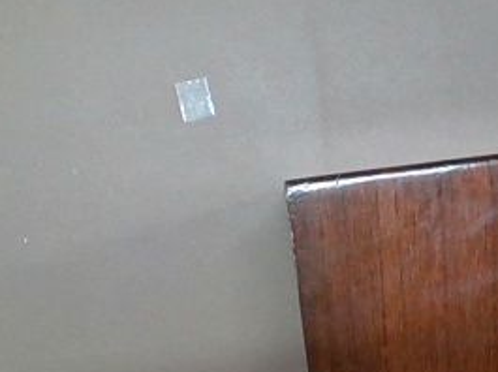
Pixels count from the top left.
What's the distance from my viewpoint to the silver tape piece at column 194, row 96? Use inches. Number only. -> 21.4
